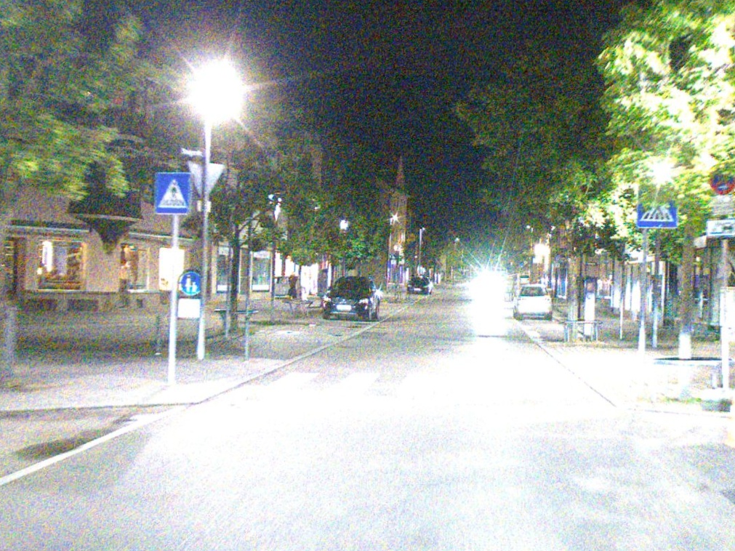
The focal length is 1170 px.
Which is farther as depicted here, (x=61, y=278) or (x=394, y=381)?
(x=61, y=278)

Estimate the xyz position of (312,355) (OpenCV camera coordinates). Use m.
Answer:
(-1.20, 1.69, 26.50)

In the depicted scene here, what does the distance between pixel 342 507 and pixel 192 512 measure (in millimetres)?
1054

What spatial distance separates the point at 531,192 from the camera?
31474 mm

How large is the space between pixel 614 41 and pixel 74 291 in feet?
112

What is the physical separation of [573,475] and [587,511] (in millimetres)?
1462

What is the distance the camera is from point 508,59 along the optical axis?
32666 millimetres

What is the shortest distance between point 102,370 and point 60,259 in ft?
106

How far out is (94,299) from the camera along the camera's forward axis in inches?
1834

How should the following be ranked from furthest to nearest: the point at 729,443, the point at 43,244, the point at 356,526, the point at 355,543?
1. the point at 43,244
2. the point at 729,443
3. the point at 356,526
4. the point at 355,543

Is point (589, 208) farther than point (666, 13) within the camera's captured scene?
Yes

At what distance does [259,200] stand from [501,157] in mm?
7005

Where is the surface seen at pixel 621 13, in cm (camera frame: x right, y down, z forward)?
(357, -353, 1631)

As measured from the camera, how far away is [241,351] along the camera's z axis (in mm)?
27514

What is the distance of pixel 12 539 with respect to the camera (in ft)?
24.7

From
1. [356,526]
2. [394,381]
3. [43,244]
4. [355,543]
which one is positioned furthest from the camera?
[43,244]

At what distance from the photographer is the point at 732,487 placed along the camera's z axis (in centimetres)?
907

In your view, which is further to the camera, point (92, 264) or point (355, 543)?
point (92, 264)

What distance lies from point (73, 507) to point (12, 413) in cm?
590

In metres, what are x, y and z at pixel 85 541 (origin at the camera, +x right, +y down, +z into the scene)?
(-1.71, 1.55, 7.39)

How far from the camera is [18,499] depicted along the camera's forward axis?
8738mm

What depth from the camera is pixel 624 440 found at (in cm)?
1186

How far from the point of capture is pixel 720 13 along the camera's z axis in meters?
15.2
